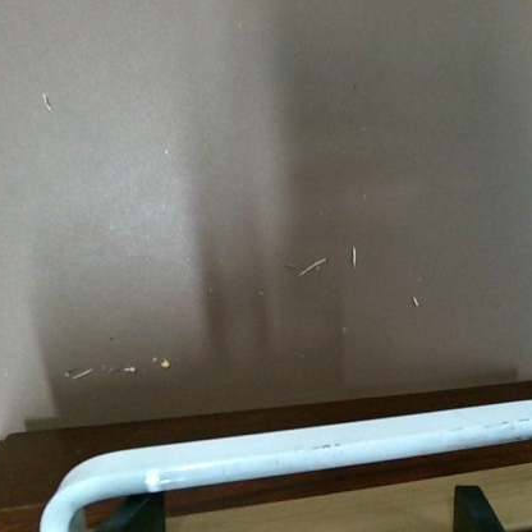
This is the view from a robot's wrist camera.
Shift the hand to face the white bar handle: how much over and up or down?
It needs 6 mm to the left and 25 mm up.
